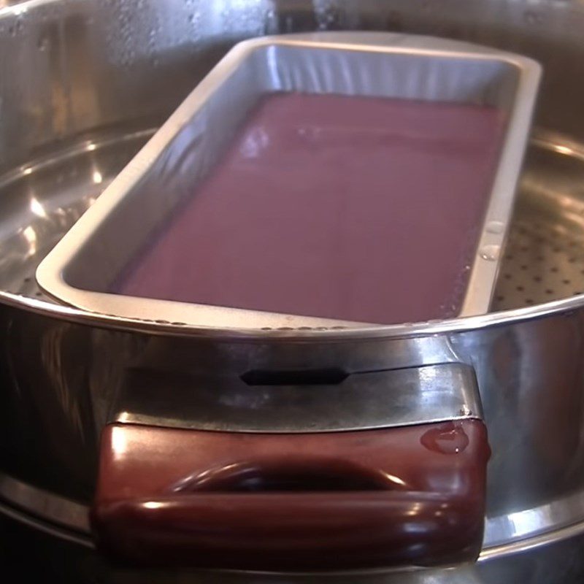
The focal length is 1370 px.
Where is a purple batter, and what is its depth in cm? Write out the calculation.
Pixel: (332, 213)
Edges: (116, 286), (493, 169)
Apparent span = √((493 - 116)² + (286 - 169)²) = 395 px
True span ≈ 13.8 cm
Depth = focal length · true span / apparent span = 1370 · 13.8 / 395 = 47.9 cm
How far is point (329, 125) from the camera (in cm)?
54.0
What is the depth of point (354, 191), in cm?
49.4
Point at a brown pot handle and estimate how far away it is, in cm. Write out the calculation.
Pixel: (293, 498)
Edges: (95, 501), (483, 495)
Apparent span = √((483 - 95)² + (501 - 495)²) = 388 px
True span ≈ 9.4 cm
Depth = focal length · true span / apparent span = 1370 · 9.4 / 388 = 33.2 cm
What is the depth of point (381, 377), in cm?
34.2
